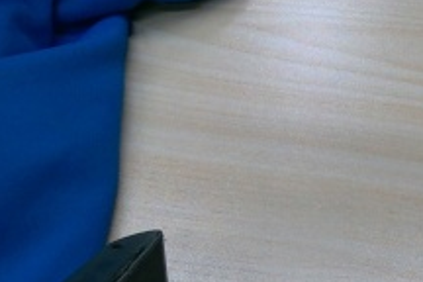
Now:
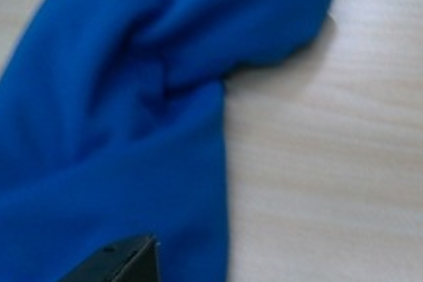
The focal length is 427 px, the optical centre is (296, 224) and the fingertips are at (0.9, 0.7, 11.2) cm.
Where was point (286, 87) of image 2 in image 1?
[201, 28]
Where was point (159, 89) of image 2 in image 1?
[46, 13]
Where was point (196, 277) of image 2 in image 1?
[66, 217]
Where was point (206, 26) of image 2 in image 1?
out of view
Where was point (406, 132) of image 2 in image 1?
[329, 73]
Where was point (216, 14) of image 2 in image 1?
out of view
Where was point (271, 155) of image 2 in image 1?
[176, 96]
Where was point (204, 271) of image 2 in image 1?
[77, 211]
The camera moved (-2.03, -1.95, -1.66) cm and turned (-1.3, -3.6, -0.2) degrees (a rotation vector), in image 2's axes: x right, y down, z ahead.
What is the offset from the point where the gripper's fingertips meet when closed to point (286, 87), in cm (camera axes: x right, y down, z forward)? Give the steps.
In image 1: (201, 28)
Lens distortion: small
Corrected for the turn = (201, 28) rotated by (1.3, 3.6, 0.2) degrees = (229, 18)
Parallax in y = 18 − 87 = -69 px
Pixels from centre = 18 − 224 = -206 px
Depth = (focal length × move down − pixels from centre × move ahead) / parallax = (427 × (-1.95) − (-206) × (-1.66)) / (-69) = (-832.65 − 341.96) / (-69) = -1174.61 / (-69) = 17.0 cm
Right of the camera = (x − centre x) × depth / focal length = (286 − 296) × 17.0 / 427 = -0.4 cm
Down from the camera = (y − centre y) × depth / focal length = (87 − 224) × 17.0 / 427 = -5.5 cm
Offset = (right, down, depth) − fingertips = (-0.4, -5.5, 17.0) − (0.9, 0.7, 11.2) = (-1.3, -6.2, 5.8) cm
Would the fingertips close on that exact spot? no
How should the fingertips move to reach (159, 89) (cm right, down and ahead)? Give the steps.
In image 1: (46, 13)
Lens distortion: small
Corrected for the turn = (46, 13) rotated by (1.3, 3.6, 0.2) degrees = (79, 7)
Parallax in y = 7 − 89 = -82 px
Pixels from centre = 7 − 224 = -217 px
Depth = (focal length × move down − pixels from centre × move ahead) / parallax = (427 × (-1.95) − (-217) × (-1.66)) / (-82) = (-832.65 − 360.22) / (-82) = -1192.87 / (-82) = 14.5 cm
Right of the camera = (x − centre x) × depth / focal length = (159 − 296) × 14.5 / 427 = -4.7 cm
Down from the camera = (y − centre y) × depth / focal length = (89 − 224) × 14.5 / 427 = -4.6 cm
Offset = (right, down, depth) − fingertips = (-4.7, -4.6, 14.5) − (0.9, 0.7, 11.2) = (-5.6, -5.3, 3.3) cm
Would the fingertips close on that exact spot? no
